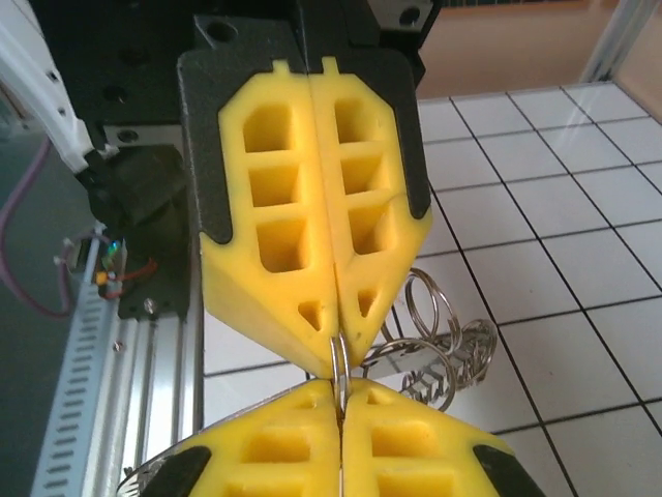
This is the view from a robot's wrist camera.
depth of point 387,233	9 centimeters.
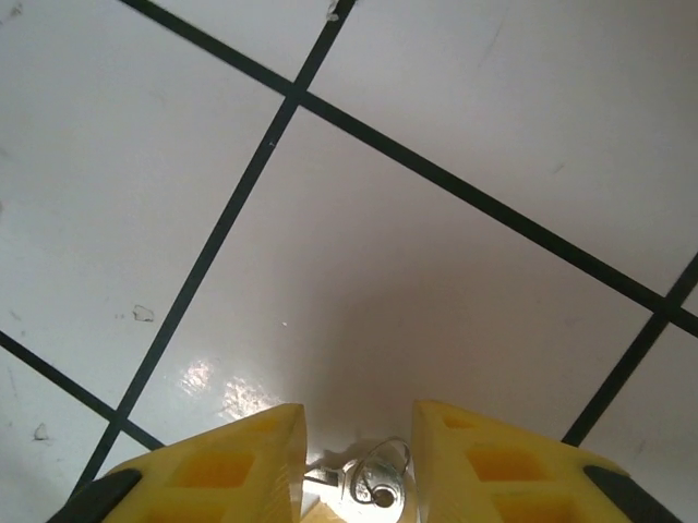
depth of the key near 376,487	11 centimeters.
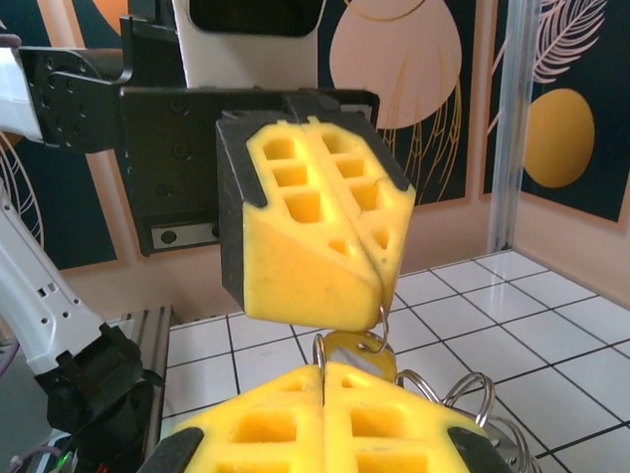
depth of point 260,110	14 centimeters.
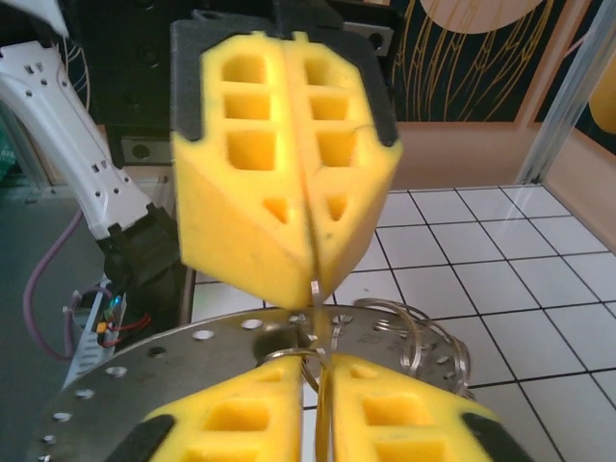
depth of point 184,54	9 centimeters.
